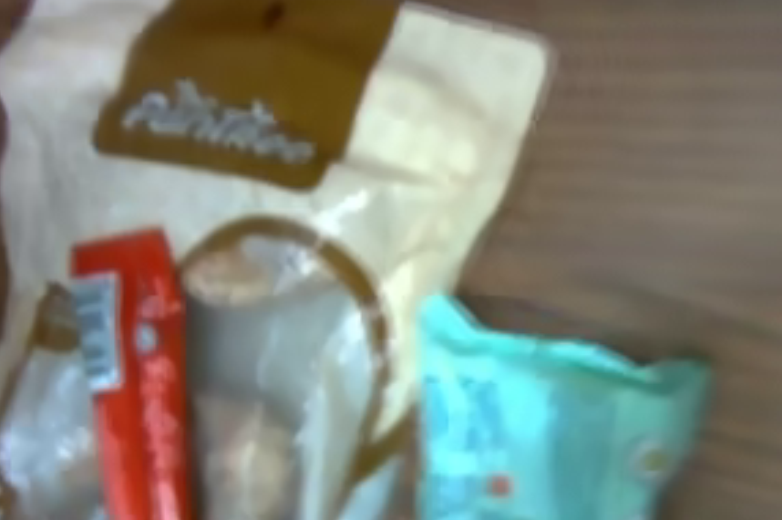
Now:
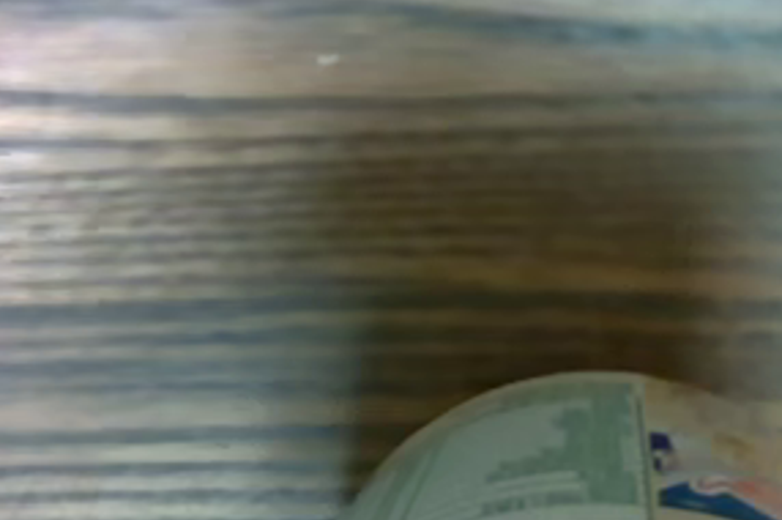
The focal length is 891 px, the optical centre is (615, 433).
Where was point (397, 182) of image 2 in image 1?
out of view
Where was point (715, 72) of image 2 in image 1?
out of view
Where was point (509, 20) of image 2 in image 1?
out of view
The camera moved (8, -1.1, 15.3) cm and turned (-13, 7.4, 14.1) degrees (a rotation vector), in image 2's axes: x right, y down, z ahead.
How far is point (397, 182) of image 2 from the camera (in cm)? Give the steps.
Same point in image 1: out of view, so can't triangulate
Estimated depth ≈ 9.8 cm
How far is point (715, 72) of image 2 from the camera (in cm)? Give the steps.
Same point in image 1: out of view, so can't triangulate
Estimated depth ≈ 9.5 cm
